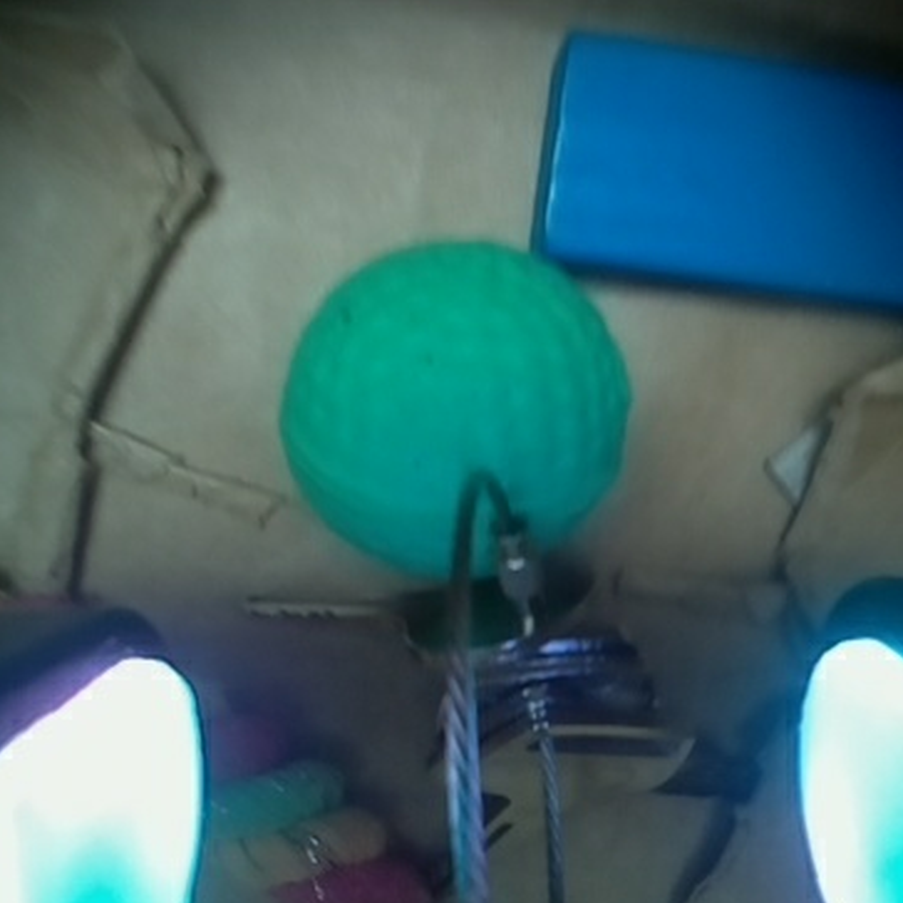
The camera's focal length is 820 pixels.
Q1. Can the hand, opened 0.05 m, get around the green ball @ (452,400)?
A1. yes

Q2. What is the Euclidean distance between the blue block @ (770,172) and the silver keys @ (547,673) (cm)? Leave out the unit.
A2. 6.8

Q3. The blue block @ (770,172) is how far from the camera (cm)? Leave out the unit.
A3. 10.4

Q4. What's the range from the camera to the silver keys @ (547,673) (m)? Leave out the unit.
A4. 0.090

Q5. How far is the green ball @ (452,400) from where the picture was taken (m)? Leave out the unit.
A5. 0.082

